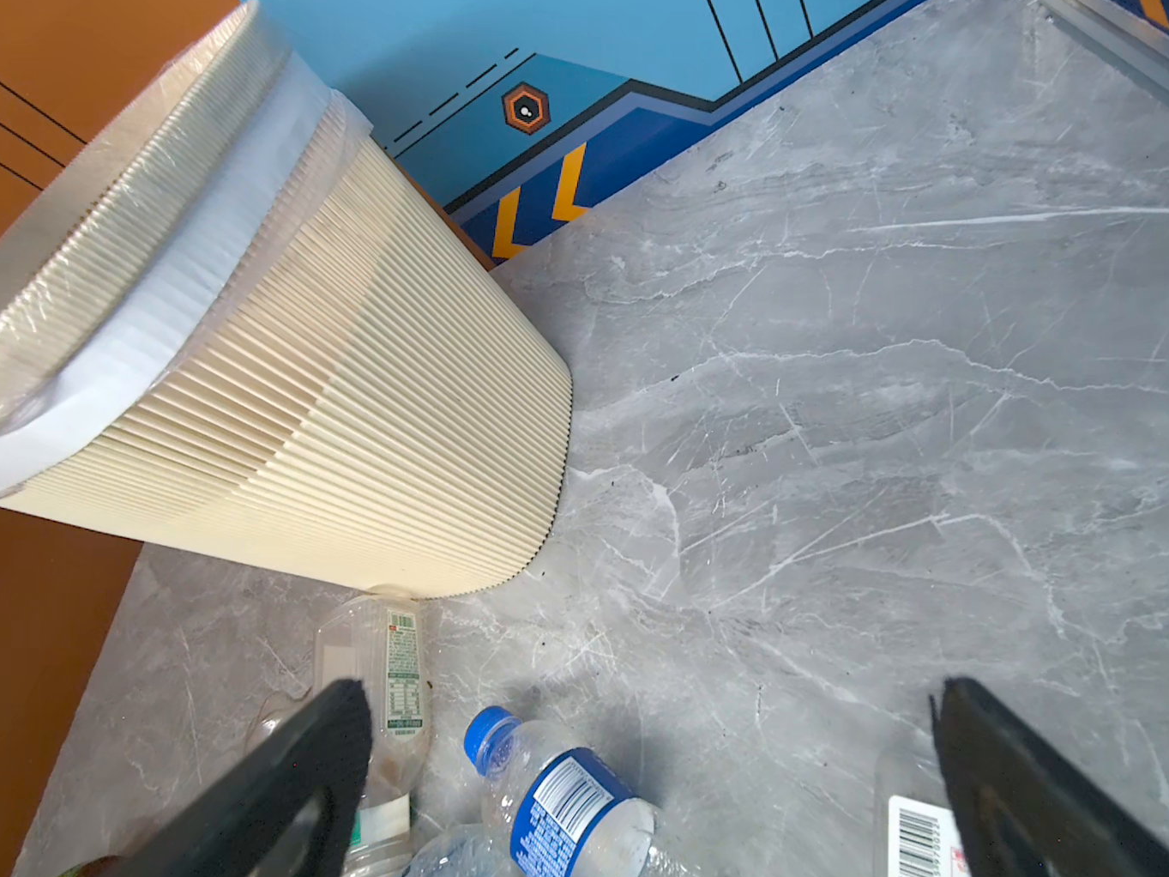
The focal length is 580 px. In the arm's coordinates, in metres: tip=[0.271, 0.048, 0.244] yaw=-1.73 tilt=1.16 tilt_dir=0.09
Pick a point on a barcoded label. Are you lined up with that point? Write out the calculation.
Barcoded label: at (915, 851)
Where the gripper would land, going straight down: (898, 778)
Gap right in the picture ≈ 0.008 m
Gap up in the picture ≈ -0.023 m
Picture right, in the arm's axes = (cos(yaw), sin(yaw)) = (cos(-1.73), sin(-1.73)) = (-0.159, -0.987)
Picture up, in the arm's axes = (-sin(yaw), cos(yaw)) = (0.987, -0.159)
Move = gap right · picture right + gap up · picture up = 0.008 · (-0.159, -0.987) + (-0.023) · (0.987, -0.159) = (-0.024, -0.004) m
Target = tip + move = (0.271, 0.048) + (-0.024, -0.004) = (0.247, 0.044) m
Distance to move = √((-0.024)² + (-0.004)²) = 0.024 m
Lined up (within 0.02 m)? 0.024 ≥ 0.02, so no
